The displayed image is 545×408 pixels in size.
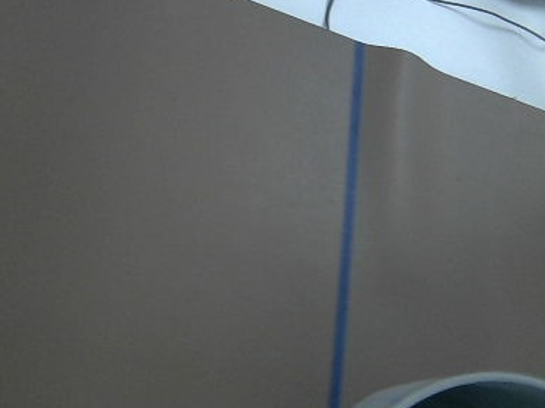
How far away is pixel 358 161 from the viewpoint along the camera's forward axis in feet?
1.96

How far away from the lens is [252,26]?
58.9cm

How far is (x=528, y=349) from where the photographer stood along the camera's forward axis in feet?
2.02

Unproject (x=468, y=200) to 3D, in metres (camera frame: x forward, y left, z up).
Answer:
(0.639, -0.188, 0.003)

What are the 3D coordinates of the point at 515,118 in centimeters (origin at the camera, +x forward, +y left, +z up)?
(70.4, -25.8, 9.1)

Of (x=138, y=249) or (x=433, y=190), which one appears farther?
(x=433, y=190)

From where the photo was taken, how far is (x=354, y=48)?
634mm

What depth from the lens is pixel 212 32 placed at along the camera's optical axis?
1.866 ft

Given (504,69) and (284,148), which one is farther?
(504,69)

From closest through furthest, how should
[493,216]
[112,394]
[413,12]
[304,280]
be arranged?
[112,394] < [304,280] < [493,216] < [413,12]

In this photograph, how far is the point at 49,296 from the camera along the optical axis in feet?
1.47

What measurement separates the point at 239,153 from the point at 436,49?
0.41 meters

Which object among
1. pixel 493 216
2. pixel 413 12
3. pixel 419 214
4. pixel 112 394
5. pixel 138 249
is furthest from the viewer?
pixel 413 12

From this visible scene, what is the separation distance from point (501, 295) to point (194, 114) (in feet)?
1.07

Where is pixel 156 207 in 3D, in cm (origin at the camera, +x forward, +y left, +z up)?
(50.0, 8.7, -0.3)

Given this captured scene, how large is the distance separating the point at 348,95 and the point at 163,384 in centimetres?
30.6

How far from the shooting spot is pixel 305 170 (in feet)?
1.87

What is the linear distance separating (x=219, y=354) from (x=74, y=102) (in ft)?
0.70

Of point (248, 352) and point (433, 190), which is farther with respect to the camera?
point (433, 190)

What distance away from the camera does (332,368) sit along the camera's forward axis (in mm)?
524

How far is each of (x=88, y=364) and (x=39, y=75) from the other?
21.1 cm

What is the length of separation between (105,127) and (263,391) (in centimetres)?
22.8

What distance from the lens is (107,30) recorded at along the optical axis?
1.726 ft
